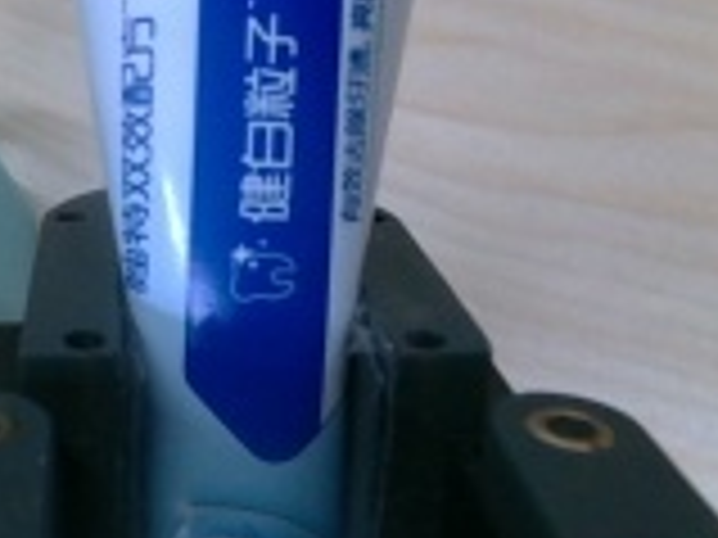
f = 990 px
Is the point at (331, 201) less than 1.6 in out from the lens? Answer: no
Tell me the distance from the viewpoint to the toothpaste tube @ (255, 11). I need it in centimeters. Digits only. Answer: 7.2
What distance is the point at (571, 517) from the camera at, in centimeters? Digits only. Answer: 6.8
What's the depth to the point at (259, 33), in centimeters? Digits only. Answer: 7.3
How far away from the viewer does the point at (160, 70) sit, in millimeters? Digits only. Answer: 73
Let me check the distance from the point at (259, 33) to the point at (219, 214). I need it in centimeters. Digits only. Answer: 1.4
